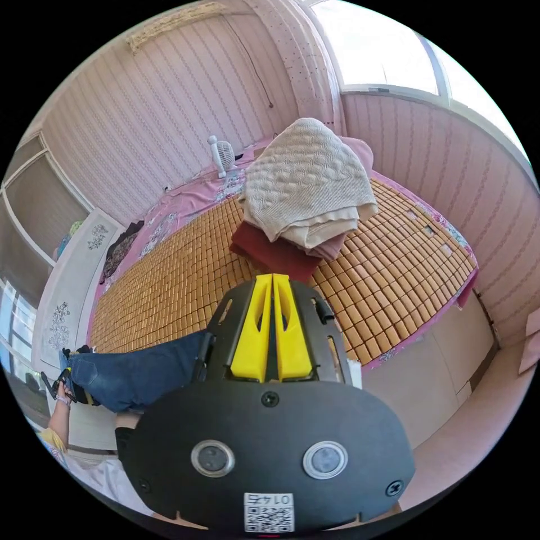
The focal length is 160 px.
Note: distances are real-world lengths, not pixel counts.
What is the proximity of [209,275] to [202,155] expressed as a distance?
1.722m

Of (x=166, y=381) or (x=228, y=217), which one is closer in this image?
(x=166, y=381)

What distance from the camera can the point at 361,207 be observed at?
268 millimetres

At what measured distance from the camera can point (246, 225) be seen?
1.388 feet

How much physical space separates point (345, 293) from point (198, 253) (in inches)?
22.14

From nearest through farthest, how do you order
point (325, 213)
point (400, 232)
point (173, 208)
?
1. point (325, 213)
2. point (400, 232)
3. point (173, 208)

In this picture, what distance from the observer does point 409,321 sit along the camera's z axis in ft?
0.846

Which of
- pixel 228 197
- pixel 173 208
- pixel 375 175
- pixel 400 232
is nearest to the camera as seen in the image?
pixel 400 232

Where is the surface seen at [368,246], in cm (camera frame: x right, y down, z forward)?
(27.3, -8.1, 38.9)

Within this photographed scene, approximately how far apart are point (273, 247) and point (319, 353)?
326 mm

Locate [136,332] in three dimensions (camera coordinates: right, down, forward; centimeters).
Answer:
(-59.1, 25.3, 52.0)

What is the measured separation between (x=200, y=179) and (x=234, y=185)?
0.666 metres

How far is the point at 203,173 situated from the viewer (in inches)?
53.01

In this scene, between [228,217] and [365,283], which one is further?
[228,217]

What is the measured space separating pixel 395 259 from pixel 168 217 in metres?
1.368

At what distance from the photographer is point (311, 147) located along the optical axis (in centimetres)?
27.5

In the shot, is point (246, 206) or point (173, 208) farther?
point (173, 208)

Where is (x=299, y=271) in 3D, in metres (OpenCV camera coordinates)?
(0.067, -0.009, 0.361)

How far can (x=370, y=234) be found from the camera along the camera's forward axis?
40.4 centimetres

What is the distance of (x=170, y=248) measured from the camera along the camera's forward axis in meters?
0.737

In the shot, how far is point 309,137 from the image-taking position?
10.66 inches

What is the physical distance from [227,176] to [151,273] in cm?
84.7

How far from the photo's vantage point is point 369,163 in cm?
29.4
